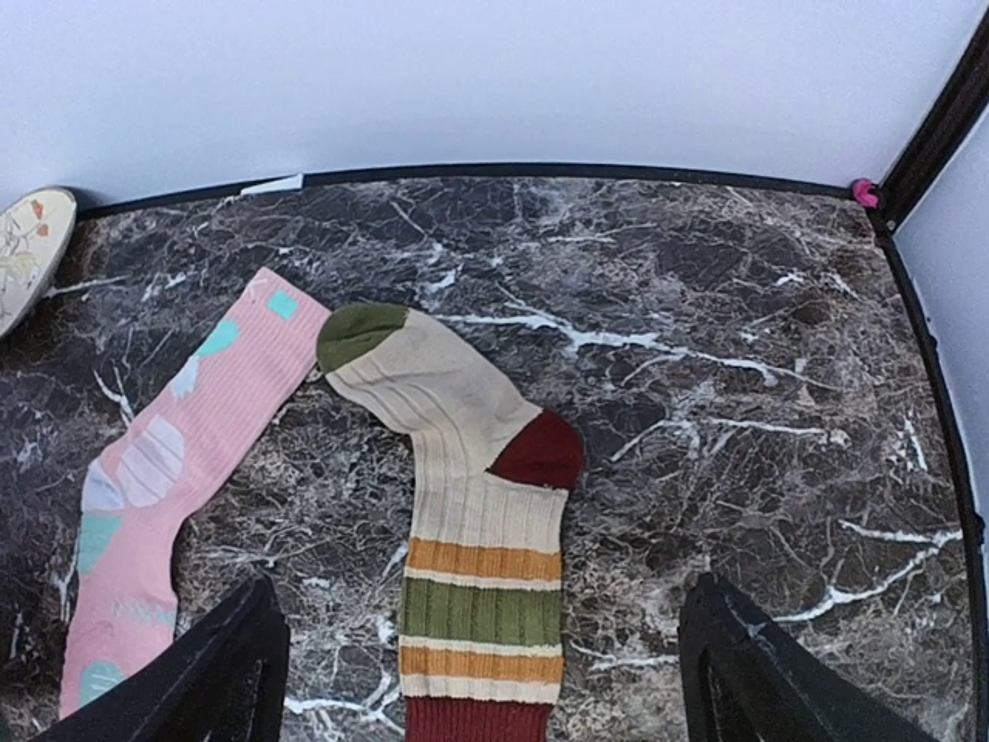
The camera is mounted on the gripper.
Input: Would nudging the camera leftward bring the pink sock @ (x=176, y=455) closer to the middle of the view? Answer in JSON.
Output: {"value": "yes"}
Input: To avoid crossing, the arm entering from the image's right edge should take which object, the striped sock @ (x=499, y=462) or the pink sock @ (x=176, y=455)? Answer in JSON.
Output: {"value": "the striped sock"}
